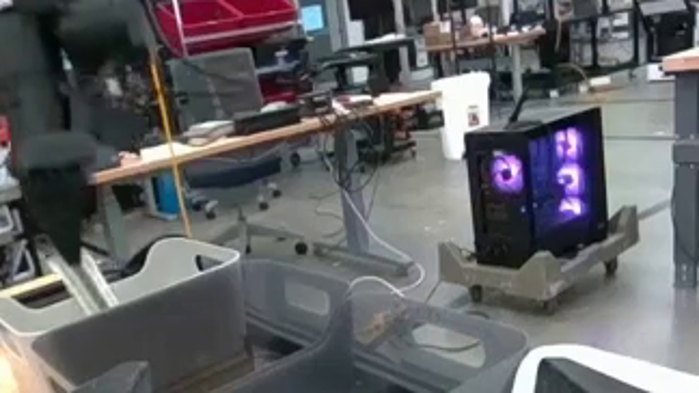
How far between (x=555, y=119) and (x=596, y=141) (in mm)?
231

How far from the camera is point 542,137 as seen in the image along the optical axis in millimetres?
2356

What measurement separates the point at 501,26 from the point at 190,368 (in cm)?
448.2

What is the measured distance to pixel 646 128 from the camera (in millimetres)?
4150

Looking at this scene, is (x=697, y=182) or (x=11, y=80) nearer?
(x=11, y=80)

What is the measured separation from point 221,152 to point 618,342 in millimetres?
1316

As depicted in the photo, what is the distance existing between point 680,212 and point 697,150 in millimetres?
255

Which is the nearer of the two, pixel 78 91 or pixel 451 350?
pixel 451 350

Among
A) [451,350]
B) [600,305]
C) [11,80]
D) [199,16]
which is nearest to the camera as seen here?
[451,350]

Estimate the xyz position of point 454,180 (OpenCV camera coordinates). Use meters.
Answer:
(0.559, -0.079, 3.952)

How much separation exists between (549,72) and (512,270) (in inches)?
103.40

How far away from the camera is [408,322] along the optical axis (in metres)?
0.45

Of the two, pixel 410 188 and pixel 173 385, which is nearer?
pixel 173 385

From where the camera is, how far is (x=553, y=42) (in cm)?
470.6

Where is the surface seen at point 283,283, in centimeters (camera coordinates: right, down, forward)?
(-5.3, 7.0, 55.2)

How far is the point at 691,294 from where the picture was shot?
2.41 m

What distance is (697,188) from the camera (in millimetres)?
2492

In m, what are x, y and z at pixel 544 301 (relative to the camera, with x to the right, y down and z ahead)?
(0.618, 0.340, 2.299)

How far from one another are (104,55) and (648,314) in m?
2.14

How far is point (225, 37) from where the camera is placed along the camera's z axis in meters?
3.44

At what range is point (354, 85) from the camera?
363.4cm

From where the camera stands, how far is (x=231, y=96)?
2.77 metres

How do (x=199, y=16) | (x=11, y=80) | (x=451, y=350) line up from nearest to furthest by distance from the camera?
1. (x=451, y=350)
2. (x=11, y=80)
3. (x=199, y=16)
